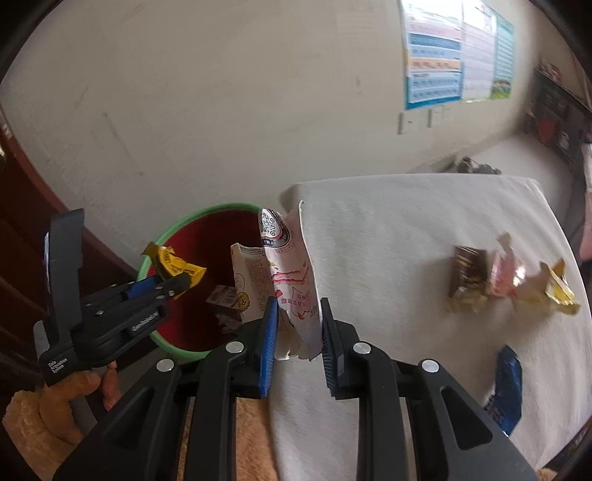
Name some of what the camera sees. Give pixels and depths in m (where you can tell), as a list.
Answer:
- white-covered table (407,229): 0.285 m
- pink wrapper (507,274)
- brown wrapper (466,274): 0.209 m
- blue wrapper (507,389)
- bin (200,237): 0.379 m
- yellow wrapper (174,263): 0.218 m

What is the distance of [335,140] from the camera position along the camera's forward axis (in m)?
0.593

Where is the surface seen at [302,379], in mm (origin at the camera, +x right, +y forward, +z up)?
(7, 212, -137)

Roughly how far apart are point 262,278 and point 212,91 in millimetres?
444

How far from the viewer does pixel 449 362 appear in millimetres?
182

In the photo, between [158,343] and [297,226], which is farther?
[158,343]

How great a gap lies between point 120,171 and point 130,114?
0.137 metres

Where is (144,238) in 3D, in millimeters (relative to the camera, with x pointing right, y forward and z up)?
(-432, 543, 31)

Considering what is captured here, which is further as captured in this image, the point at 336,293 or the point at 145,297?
the point at 336,293

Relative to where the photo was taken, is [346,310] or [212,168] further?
[212,168]

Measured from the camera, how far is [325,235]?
307mm

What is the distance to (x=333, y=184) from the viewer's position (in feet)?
1.181

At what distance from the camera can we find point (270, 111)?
458mm

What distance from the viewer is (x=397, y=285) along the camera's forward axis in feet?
0.813

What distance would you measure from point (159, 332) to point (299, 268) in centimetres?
26.1

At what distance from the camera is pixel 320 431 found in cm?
17.5

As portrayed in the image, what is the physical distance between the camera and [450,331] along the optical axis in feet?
0.660

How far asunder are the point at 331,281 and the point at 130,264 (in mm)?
635
